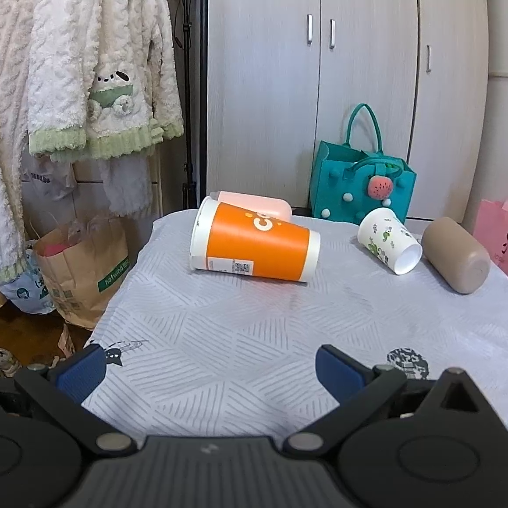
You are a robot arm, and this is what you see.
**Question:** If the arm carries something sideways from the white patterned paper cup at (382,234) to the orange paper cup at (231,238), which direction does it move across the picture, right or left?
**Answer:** left

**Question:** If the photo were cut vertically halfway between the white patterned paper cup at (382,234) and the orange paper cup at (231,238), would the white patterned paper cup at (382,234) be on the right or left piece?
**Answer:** right

